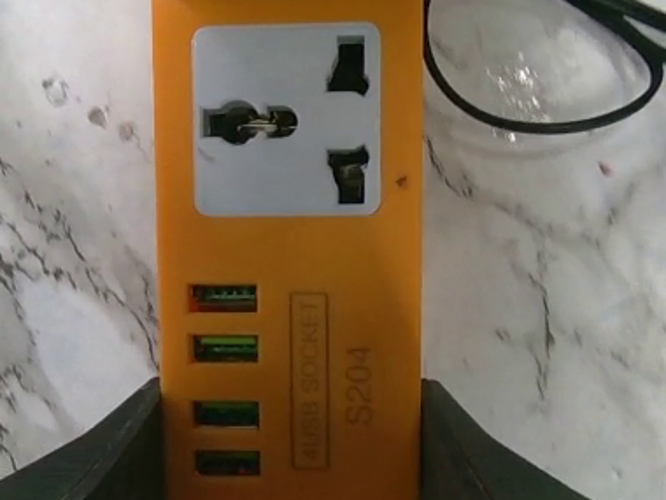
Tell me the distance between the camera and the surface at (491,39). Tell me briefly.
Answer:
Approximately 0.153 meters.
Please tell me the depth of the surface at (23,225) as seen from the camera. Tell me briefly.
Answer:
Somewhere near 0.164 meters.
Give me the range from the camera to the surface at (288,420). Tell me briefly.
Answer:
About 0.123 meters.
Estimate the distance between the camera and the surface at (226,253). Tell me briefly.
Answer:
I'd estimate 0.123 meters.
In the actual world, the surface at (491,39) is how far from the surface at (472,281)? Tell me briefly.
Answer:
0.053 meters
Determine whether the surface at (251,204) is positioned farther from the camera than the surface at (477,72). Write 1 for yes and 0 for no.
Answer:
0
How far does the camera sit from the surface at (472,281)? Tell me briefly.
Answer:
Looks like 0.154 meters.
